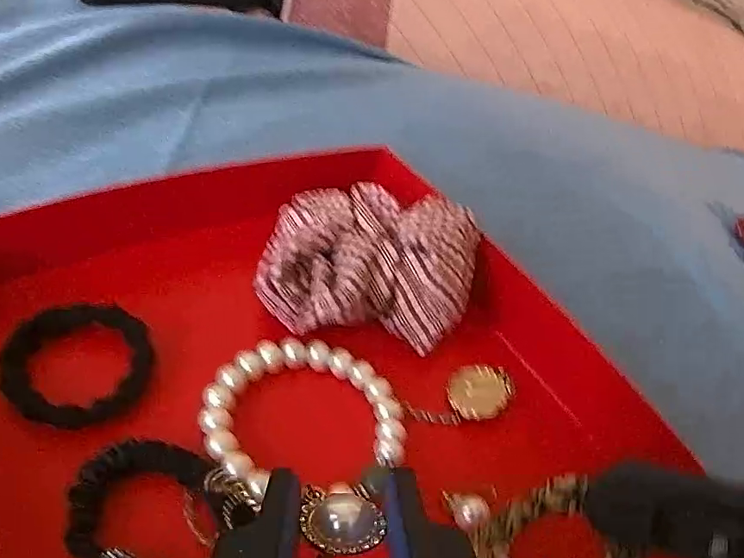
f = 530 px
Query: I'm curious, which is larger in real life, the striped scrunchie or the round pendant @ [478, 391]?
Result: striped scrunchie
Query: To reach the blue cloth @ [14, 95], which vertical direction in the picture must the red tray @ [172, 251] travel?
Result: up
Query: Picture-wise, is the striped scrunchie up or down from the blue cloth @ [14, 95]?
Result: down
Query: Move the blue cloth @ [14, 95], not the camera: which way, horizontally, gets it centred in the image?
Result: right
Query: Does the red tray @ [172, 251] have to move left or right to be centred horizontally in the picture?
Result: right
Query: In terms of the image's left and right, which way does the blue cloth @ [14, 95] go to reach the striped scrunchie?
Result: right
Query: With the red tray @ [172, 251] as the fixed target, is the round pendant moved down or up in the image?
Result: up
